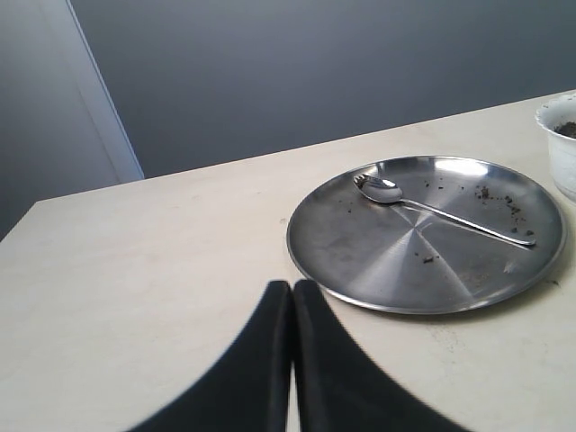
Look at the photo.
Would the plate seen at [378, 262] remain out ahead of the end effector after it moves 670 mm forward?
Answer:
Nope
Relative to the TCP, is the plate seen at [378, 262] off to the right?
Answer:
Yep
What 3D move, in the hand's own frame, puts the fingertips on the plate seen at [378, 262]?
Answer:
Right by 88 mm; down by 141 mm; forward by 282 mm
